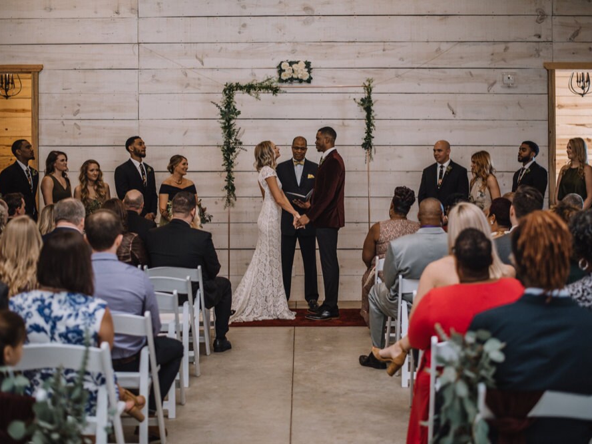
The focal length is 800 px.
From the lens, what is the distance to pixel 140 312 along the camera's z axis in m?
3.87

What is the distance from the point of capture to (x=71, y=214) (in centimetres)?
467

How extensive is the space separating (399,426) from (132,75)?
5629 mm

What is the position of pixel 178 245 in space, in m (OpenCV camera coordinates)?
(-0.84, 0.17, 5.72)

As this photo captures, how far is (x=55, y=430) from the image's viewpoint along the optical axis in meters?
2.42

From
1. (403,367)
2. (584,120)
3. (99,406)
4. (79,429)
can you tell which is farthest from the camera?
(584,120)

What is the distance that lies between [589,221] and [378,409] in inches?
78.3

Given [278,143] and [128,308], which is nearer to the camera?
[128,308]

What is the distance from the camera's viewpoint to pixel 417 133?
28.7 feet

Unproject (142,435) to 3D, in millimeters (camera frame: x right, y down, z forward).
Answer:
(-731, 1013, 3825)

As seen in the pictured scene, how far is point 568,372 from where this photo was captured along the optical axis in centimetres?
254

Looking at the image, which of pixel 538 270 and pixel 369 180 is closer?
pixel 538 270

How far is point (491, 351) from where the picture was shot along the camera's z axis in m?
2.44

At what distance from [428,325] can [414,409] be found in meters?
0.44

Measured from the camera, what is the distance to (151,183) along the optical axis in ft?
27.9

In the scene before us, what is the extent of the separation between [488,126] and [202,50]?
3.22 meters

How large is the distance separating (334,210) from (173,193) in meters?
1.75

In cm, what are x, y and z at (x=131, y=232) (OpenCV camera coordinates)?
(-124, 8, 606)

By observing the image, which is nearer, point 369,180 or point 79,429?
point 79,429

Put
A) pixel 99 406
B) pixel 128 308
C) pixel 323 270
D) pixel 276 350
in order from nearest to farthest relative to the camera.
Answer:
pixel 99 406
pixel 128 308
pixel 276 350
pixel 323 270

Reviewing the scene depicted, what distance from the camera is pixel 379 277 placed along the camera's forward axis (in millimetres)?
6011

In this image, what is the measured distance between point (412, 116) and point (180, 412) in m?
5.02

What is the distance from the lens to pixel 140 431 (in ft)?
12.5
